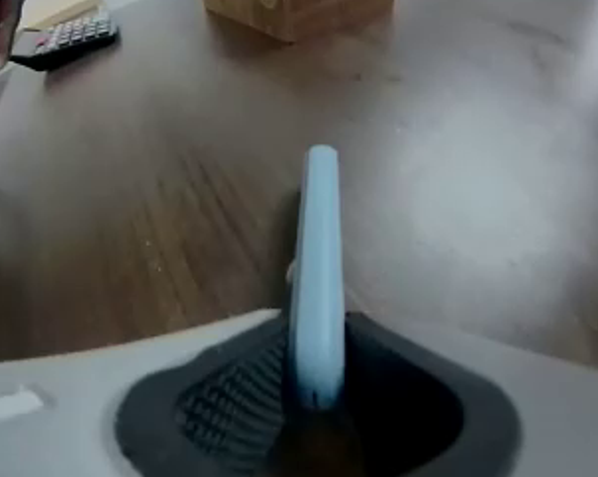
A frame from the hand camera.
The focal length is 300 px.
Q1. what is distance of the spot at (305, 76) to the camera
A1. Approx. 206 millimetres

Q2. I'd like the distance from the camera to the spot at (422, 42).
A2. Approx. 221 millimetres

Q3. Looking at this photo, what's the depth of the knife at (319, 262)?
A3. Approx. 109 millimetres

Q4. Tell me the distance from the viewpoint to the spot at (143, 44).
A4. Approx. 267 millimetres

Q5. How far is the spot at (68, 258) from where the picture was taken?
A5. Approx. 149 millimetres

